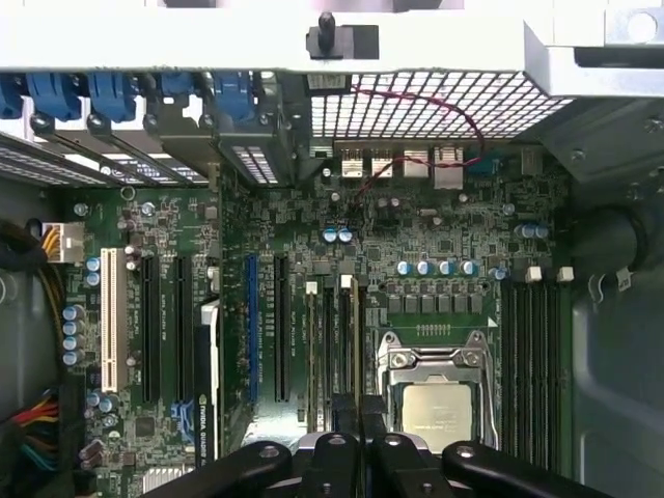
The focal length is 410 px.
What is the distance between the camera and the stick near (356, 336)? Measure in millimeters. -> The depth is 257 millimeters.
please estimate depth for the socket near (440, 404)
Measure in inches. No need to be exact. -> 10 inches from the camera.
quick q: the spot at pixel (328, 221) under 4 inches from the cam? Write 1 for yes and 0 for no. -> 0
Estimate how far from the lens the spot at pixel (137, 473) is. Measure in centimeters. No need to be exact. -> It's 25 centimeters away.
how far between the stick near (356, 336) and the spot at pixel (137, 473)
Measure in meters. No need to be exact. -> About 0.16 meters.
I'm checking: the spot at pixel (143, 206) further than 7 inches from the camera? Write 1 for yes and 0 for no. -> 1
